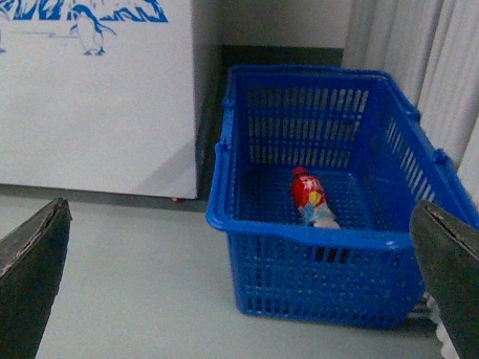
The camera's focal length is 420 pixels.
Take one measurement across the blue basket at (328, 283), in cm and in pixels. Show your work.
Real size ≈ 33.5 cm
Edge pixels: (212, 183), (476, 209)
Apparent size = √((476 - 212)² + (209 - 183)²) = 265 px
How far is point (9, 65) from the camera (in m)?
0.702
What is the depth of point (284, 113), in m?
0.880
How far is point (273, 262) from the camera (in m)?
0.587
